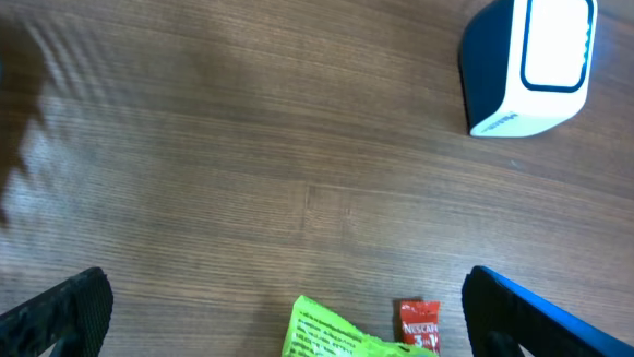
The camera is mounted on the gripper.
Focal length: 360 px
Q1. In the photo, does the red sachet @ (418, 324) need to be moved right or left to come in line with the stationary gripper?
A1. left

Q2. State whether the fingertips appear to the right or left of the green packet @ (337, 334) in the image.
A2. left

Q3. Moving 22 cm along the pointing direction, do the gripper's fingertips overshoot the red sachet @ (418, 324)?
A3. yes

